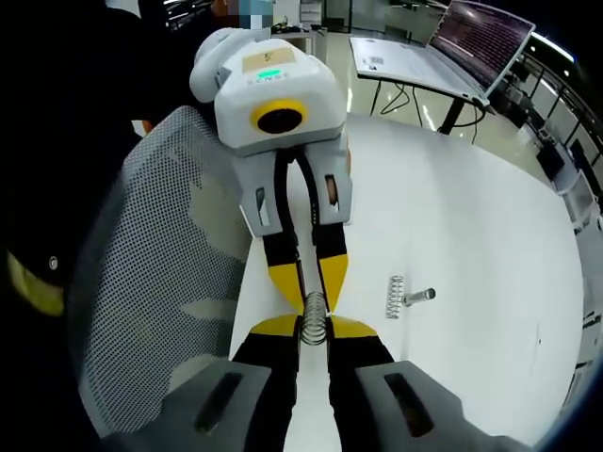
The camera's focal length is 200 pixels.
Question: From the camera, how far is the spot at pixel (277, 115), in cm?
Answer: Roughly 8 cm from the viewpoint.

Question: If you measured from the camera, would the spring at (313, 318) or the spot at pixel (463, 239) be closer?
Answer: the spring at (313, 318)

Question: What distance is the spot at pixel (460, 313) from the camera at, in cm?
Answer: Depth: 20 cm.

